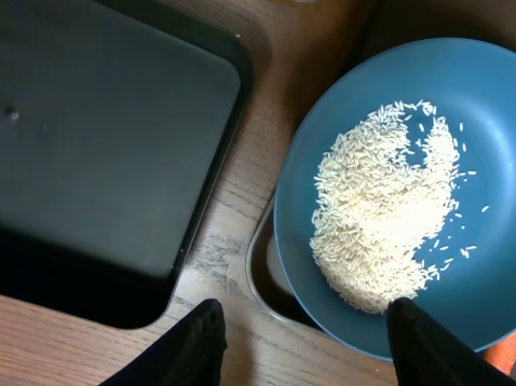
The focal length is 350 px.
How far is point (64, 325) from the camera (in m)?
0.247
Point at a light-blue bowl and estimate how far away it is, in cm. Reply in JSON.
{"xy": [492, 93], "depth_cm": 22.4}
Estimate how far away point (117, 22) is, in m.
0.214
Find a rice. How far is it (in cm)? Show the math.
Pixel: (384, 202)
Edge pixels: (377, 311), (391, 104)
Span in pixels = sqrt((391 - 377)^2 + (311 - 104)^2) = 207 px
Physical span ≈ 14.8 cm
Distance = focal length * physical span / span in pixels = 350 * 14.8 / 207 = 25.0 cm
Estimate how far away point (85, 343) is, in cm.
25.2
